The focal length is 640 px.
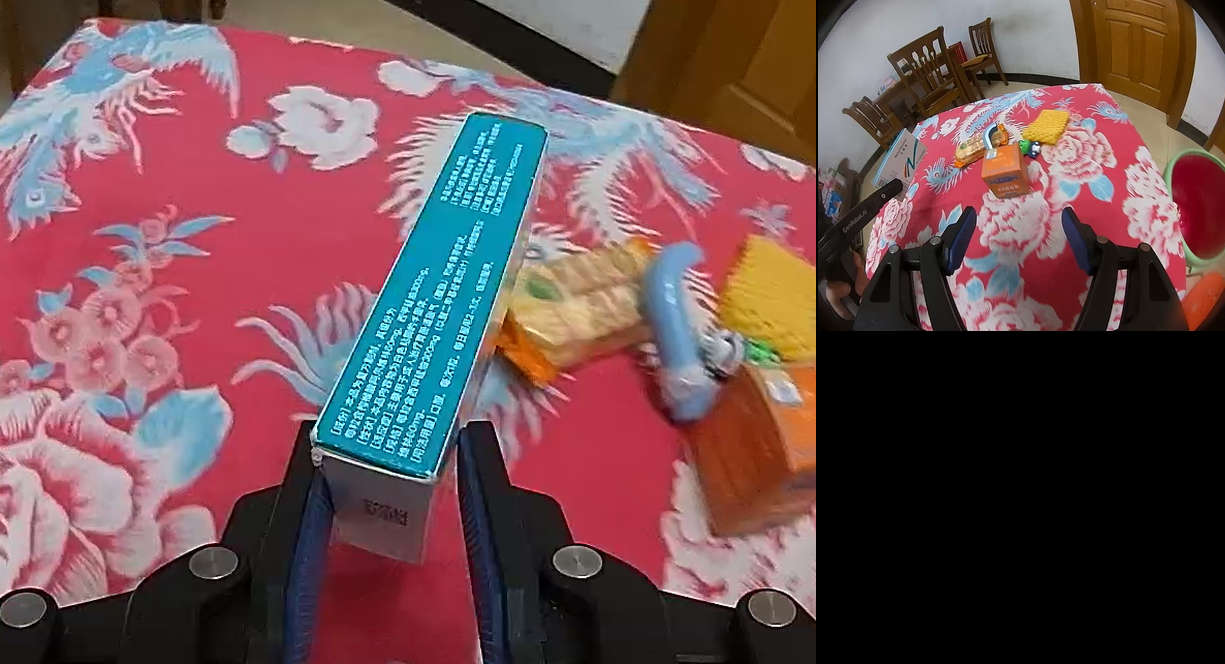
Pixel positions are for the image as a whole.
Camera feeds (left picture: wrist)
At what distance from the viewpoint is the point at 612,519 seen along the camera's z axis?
0.209 metres

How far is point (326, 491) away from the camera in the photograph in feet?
0.344

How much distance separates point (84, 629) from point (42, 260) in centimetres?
19.9

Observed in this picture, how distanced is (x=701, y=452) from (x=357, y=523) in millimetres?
160

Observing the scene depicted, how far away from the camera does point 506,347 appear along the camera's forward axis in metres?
0.232

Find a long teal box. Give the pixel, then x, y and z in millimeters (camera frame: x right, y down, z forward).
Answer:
(433, 302), at (4, -5, 108)

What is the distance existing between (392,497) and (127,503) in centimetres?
11.7

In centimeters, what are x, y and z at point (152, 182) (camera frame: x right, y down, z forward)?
(-11.5, -6.5, 26.4)

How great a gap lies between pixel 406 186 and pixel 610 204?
0.114 m

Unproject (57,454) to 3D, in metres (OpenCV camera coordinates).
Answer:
(-0.111, 0.041, 0.180)

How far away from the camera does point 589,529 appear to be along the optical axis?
20.5cm

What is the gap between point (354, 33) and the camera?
60.72 inches

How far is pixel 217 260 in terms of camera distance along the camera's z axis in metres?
0.244

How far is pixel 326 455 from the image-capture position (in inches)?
3.80

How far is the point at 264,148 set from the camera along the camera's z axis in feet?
0.967

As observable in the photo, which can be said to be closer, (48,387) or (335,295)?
(48,387)

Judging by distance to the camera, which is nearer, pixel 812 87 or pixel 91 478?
pixel 91 478

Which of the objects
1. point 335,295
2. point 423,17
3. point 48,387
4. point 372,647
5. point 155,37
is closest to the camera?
point 372,647
